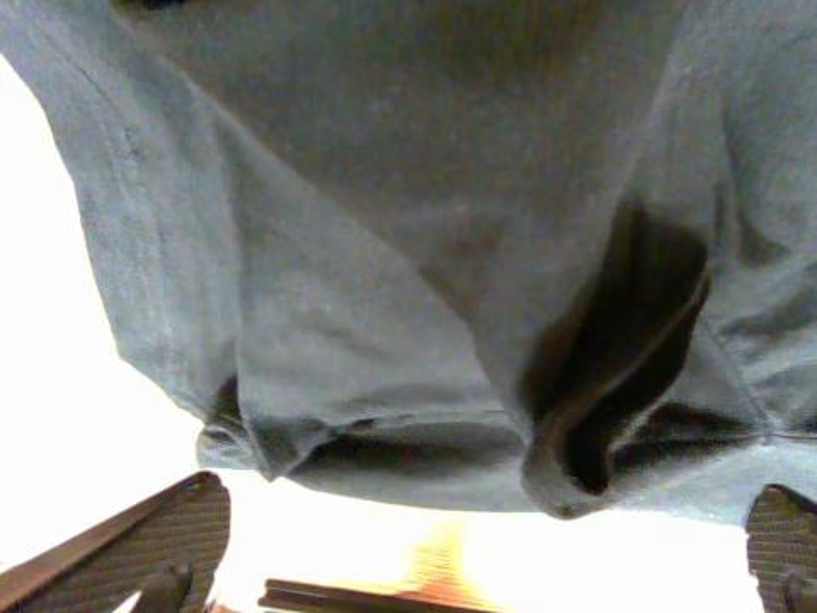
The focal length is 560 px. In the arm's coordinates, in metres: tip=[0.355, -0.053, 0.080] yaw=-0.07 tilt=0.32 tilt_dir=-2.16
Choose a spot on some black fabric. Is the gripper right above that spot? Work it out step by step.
Black fabric: pixel (632, 257)
Going straight down, the gripper lands at: (540, 226)
Offset right in the picture ≈ 0.026 m
Offset up in the picture ≈ -0.002 m
Picture right, in the arm's axes = (cos(yaw), sin(yaw)) = (cos(-0.07), sin(-0.07)) = (0.998, -0.070)
Picture up, in the arm's axes = (-sin(yaw), cos(yaw)) = (0.070, 0.998)
Move = offset right × picture right + offset up × picture up = 0.026 × (0.998, -0.070) + (-0.002) × (0.070, 0.998) = (0.026, -0.004) m
New position = tip + move = (0.355, -0.053) + (0.026, -0.004) = (0.381, -0.057) m
Distance to move = √(0.026² + (-0.004)²) = 0.026 m
Lined up (within 0.02 m)? 0.026 ≥ 0.02, so no
